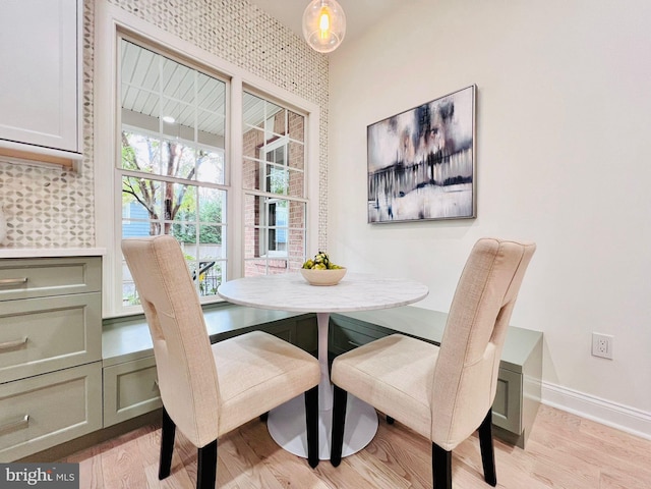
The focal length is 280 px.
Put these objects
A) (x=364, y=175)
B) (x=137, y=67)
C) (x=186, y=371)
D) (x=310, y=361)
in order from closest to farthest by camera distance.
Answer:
(x=186, y=371)
(x=310, y=361)
(x=137, y=67)
(x=364, y=175)

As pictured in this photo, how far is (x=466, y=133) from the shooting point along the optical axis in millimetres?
2035

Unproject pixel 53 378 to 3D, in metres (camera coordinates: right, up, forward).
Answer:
(-1.16, -0.57, 1.20)

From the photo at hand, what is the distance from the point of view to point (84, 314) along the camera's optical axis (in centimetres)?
126

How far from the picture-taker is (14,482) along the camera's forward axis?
1.11 metres

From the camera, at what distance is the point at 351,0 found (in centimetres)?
240

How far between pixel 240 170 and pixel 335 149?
1.14 m

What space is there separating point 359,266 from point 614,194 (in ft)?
6.14

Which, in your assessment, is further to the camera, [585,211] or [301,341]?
[301,341]

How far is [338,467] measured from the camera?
4.09 ft

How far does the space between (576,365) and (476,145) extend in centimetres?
152

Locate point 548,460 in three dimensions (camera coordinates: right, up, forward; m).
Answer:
(1.03, -0.99, 1.30)

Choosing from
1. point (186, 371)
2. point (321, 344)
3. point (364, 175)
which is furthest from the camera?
point (364, 175)

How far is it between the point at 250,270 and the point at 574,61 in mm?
2802

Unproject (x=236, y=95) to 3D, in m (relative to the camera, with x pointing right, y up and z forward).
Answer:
(-0.77, 1.29, 2.43)

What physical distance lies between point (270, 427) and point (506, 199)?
2029 mm

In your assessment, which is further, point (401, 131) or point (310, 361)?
point (401, 131)

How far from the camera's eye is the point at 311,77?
3.01 metres

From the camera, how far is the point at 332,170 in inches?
124

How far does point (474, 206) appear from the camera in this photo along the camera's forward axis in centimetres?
203

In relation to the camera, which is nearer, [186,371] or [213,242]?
[186,371]

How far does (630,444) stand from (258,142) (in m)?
3.29

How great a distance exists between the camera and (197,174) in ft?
7.59
